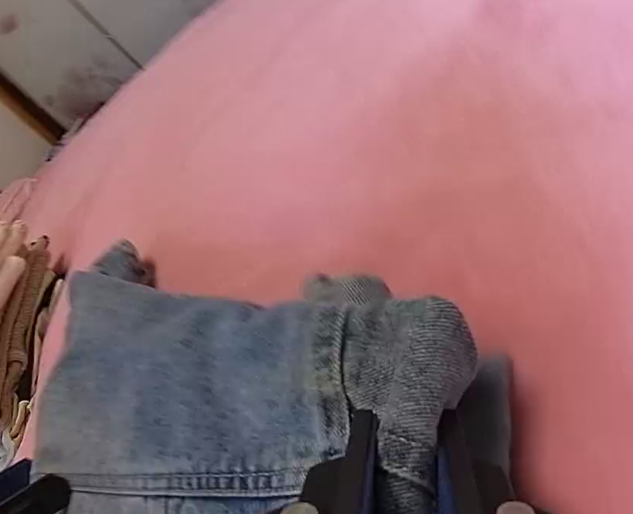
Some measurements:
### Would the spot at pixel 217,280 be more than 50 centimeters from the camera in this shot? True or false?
False.

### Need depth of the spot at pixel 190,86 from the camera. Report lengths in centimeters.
71.5 centimeters.

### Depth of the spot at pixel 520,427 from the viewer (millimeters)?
134 millimeters.

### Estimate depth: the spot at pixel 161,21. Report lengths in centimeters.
184.4 centimeters.

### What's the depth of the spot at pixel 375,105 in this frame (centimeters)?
30.3 centimeters.

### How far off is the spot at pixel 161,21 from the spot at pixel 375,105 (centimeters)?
196.0 centimeters.

